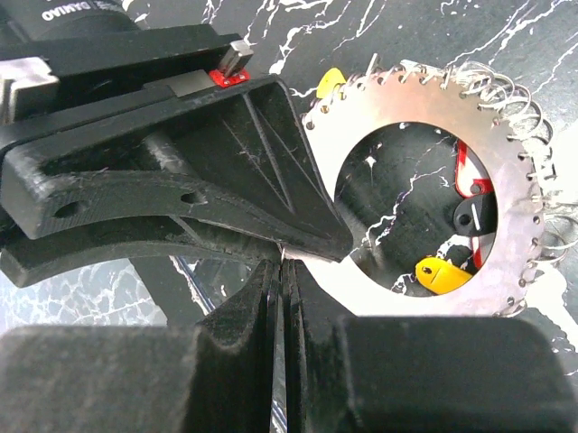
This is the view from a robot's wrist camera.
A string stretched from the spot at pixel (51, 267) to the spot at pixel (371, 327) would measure 4.6 in.
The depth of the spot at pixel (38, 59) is 3.2 in.
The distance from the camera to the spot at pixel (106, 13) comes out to 4.4 in.
